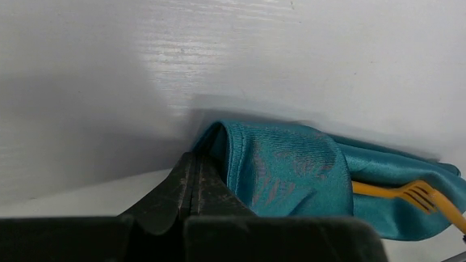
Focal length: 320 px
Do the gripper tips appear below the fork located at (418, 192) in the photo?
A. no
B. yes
A. no
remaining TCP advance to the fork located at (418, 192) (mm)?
22 millimetres
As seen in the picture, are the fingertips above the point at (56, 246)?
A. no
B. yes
B. yes
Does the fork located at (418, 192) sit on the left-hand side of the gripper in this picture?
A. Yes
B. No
B. No
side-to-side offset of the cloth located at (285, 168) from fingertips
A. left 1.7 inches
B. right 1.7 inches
B. right 1.7 inches
